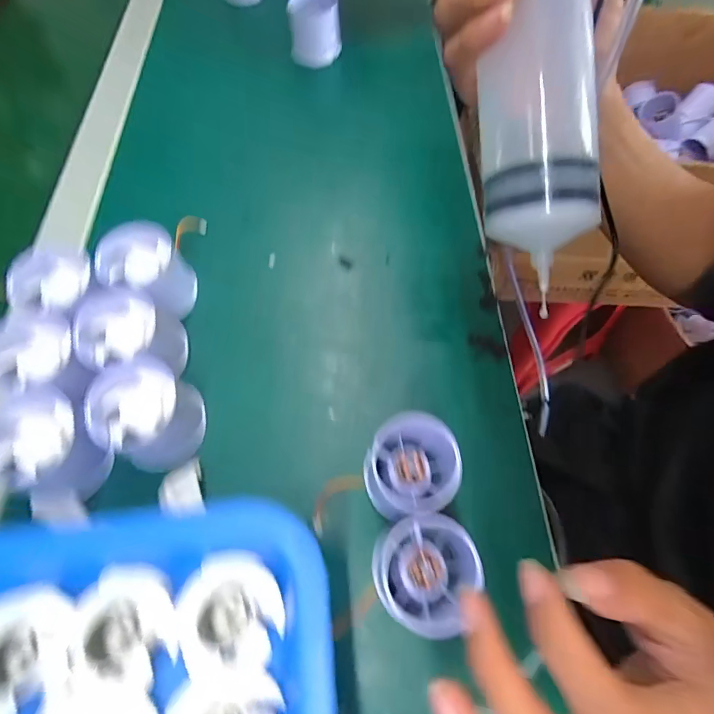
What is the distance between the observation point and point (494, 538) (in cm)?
29.2

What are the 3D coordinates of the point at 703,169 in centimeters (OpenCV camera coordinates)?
(37.0, -20.0, 42.1)

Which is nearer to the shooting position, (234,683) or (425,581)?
(234,683)

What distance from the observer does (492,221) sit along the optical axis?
0.200 m

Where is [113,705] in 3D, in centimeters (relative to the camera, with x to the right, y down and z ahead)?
(-9.6, 13.7, 18.5)

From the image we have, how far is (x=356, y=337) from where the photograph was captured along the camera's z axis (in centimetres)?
33.3

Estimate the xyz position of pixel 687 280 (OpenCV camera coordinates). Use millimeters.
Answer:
(258, -60, 315)

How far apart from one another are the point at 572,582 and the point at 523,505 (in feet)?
0.510

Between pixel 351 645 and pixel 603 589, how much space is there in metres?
0.158

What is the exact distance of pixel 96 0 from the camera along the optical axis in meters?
1.229

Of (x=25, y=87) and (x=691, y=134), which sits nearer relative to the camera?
(x=691, y=134)

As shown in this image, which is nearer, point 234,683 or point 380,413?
point 234,683

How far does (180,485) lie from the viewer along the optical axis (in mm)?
277

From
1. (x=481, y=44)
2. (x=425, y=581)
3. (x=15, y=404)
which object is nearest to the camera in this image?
(x=481, y=44)

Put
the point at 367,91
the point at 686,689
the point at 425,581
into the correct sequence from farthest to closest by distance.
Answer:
the point at 367,91
the point at 425,581
the point at 686,689

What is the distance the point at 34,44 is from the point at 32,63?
3.3 centimetres

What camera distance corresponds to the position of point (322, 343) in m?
0.334

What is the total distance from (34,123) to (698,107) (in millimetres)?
1188

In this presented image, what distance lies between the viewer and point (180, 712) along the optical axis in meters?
0.183

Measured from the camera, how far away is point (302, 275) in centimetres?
36.7

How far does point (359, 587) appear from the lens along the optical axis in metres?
0.278

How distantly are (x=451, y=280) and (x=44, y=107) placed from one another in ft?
3.040

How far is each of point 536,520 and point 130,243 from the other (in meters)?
0.354
